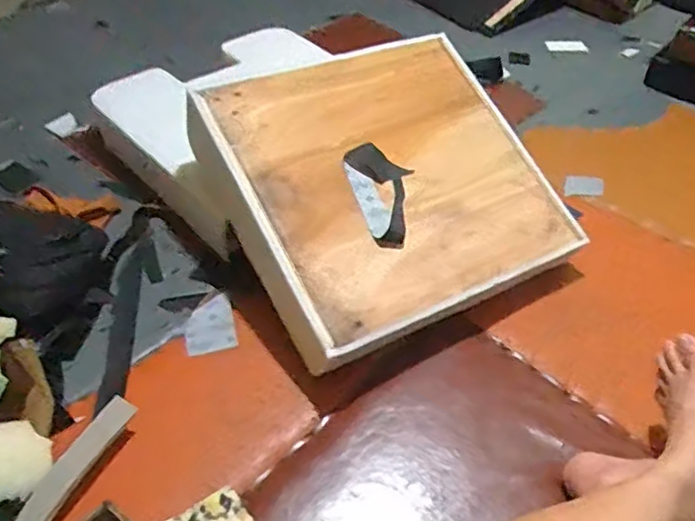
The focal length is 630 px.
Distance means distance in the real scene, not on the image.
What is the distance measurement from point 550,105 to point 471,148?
0.578 metres

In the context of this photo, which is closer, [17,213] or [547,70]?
[17,213]

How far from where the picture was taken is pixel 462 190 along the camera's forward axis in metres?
1.107

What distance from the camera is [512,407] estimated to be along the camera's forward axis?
95.9 cm

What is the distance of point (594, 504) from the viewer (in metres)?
0.685

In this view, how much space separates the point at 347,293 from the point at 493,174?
0.370 m

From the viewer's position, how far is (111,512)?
0.786 m

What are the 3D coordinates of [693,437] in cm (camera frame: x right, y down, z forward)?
(42.6, 21.8, 76.3)

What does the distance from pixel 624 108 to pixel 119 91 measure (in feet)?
4.121

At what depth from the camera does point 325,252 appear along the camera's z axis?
0.995 meters

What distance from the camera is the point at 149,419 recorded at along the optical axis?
3.010ft

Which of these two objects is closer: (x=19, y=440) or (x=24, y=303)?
(x=19, y=440)

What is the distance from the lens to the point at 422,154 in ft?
3.706

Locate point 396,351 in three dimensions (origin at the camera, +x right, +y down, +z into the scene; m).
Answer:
(0.078, 0.145, 1.006)

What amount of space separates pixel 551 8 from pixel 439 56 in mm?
992

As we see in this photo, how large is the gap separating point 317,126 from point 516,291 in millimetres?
455

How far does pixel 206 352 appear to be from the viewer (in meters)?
1.028

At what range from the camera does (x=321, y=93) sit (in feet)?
3.660

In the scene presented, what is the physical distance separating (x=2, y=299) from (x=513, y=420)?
792mm

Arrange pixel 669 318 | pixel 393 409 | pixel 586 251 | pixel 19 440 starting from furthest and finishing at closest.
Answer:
pixel 586 251 → pixel 669 318 → pixel 393 409 → pixel 19 440

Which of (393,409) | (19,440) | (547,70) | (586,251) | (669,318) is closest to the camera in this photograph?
(19,440)

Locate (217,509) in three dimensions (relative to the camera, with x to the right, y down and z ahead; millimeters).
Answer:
(-145, 278, 714)

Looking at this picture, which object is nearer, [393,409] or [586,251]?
[393,409]
